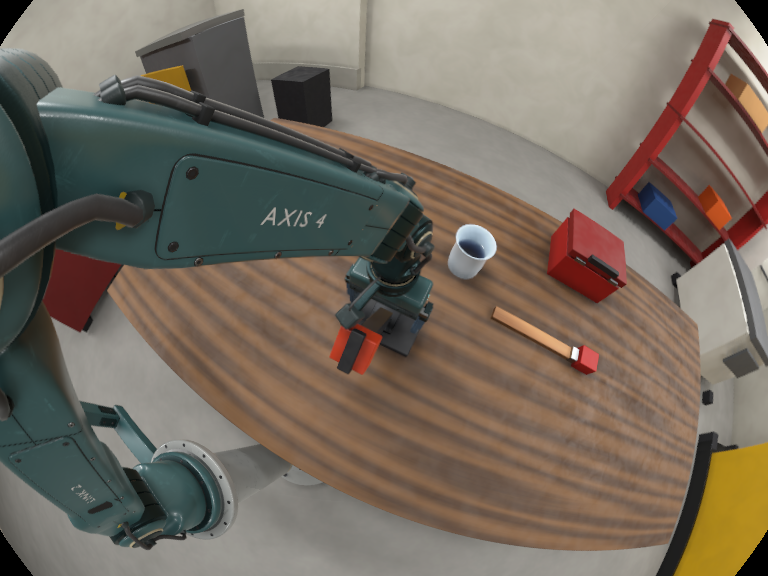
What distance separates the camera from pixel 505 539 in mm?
330

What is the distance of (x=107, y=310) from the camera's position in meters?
1.254

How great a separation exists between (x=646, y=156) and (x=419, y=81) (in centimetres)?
242.7

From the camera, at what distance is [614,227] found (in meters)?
1.907

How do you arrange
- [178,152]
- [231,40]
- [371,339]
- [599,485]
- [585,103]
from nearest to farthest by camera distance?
[178,152]
[371,339]
[599,485]
[231,40]
[585,103]

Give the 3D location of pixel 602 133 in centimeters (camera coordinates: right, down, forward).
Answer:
(218.2, -154.3, 180.0)

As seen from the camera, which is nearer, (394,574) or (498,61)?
(394,574)

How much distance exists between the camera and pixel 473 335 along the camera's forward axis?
0.520 meters

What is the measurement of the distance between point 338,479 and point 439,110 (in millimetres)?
3106

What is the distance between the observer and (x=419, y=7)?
1611mm

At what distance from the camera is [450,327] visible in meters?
0.525

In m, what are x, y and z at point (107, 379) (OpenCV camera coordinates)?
(-1.802, 0.596, 1.053)

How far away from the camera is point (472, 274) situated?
0.557 meters

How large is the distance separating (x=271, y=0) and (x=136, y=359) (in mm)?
3842

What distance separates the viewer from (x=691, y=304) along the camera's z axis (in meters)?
1.339

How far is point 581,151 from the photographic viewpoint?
2.102 metres

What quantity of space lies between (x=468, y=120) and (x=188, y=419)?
3.383 metres

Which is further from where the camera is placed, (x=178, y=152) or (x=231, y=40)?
(x=231, y=40)

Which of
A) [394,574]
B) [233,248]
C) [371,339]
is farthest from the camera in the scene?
[394,574]

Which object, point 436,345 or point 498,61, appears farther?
point 498,61

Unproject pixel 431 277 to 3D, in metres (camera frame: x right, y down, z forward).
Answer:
(0.100, -0.022, 0.572)

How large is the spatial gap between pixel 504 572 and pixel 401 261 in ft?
5.636

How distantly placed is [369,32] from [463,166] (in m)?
1.928
